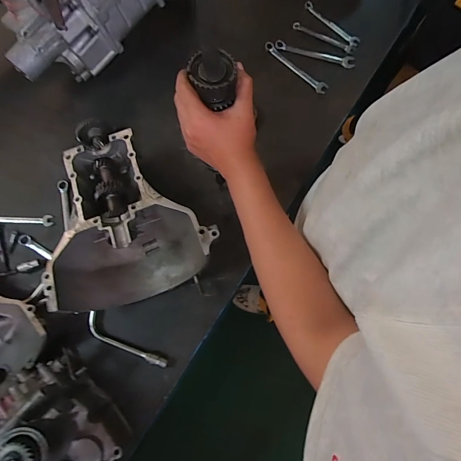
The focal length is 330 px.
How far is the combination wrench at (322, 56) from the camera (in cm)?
81.5
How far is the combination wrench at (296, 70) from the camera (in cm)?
80.3
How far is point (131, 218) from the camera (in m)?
0.58
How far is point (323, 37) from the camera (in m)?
0.82
